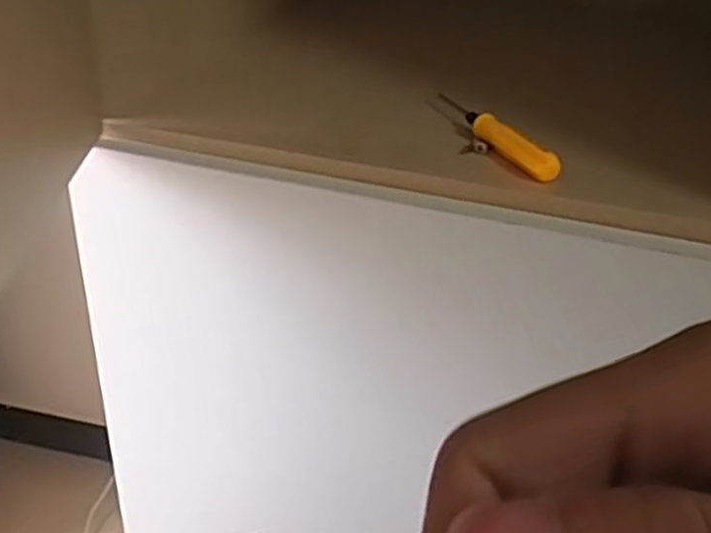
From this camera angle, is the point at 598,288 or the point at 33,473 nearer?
the point at 598,288

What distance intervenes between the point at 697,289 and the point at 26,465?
138.4 cm

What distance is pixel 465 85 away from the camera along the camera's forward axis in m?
0.883

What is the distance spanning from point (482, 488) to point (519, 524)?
0.084 feet

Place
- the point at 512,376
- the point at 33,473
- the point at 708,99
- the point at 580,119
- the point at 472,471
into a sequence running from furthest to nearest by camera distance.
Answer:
the point at 33,473, the point at 580,119, the point at 708,99, the point at 512,376, the point at 472,471

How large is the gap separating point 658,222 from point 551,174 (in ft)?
0.206

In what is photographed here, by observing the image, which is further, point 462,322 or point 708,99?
point 708,99

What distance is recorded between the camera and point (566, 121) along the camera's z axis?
0.771 m

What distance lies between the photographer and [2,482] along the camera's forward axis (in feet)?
4.610

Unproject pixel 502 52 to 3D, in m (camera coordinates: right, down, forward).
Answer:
(0.168, -0.244, 0.841)

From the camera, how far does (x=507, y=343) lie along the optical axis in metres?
0.481

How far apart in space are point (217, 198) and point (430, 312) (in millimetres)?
152

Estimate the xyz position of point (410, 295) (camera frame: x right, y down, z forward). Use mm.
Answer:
(35, 18, 472)

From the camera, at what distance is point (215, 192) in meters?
0.431

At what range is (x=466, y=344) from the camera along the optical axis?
0.490 m

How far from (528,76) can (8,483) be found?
1.191 meters

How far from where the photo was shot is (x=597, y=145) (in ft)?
2.383

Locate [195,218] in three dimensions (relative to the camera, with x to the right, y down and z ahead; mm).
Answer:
(-95, -29, 444)

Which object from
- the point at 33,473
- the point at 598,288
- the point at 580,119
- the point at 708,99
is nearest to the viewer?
the point at 598,288

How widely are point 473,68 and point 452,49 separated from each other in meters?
0.036

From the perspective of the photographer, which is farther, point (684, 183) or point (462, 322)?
point (684, 183)

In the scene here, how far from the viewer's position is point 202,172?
16.66 inches

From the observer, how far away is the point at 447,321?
0.480 metres
